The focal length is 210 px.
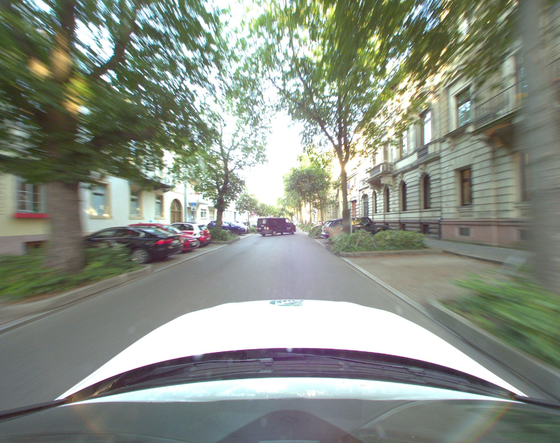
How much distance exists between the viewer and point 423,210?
1355cm

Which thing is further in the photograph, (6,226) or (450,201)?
(450,201)

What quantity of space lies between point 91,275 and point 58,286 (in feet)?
2.07

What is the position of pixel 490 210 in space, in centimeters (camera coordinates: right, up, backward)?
(877, 41, -887)

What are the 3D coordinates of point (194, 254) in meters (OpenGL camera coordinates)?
(-4.35, -1.67, -10.25)

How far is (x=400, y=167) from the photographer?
1618 cm

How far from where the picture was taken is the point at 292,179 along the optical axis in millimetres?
18941

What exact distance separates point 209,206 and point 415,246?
2569cm

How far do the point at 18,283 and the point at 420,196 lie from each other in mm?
17474

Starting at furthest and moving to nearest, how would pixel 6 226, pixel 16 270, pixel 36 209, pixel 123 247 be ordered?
pixel 36 209, pixel 6 226, pixel 123 247, pixel 16 270

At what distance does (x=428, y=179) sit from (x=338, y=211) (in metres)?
23.3

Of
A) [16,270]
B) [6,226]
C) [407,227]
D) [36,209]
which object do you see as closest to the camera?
[16,270]

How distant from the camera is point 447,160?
442 inches

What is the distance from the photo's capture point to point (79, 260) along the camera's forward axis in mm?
4910

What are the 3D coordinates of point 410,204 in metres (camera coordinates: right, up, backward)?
(8.97, 1.13, -14.80)

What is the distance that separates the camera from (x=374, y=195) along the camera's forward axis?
2144cm

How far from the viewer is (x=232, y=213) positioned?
4247cm

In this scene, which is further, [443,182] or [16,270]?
[443,182]

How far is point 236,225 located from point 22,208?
1545cm

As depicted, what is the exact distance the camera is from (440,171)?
1192 centimetres

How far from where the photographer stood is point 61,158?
4638 mm

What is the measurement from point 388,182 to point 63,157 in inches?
716

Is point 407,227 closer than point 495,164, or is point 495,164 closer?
point 495,164
